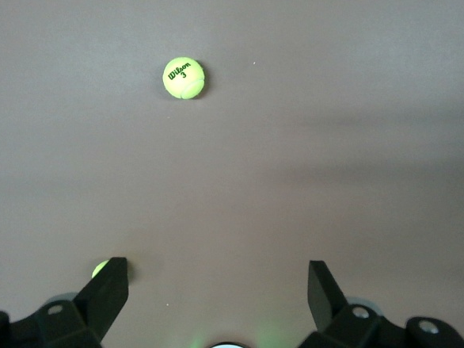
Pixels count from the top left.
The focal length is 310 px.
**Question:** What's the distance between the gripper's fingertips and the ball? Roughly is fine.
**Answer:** 0.39 m

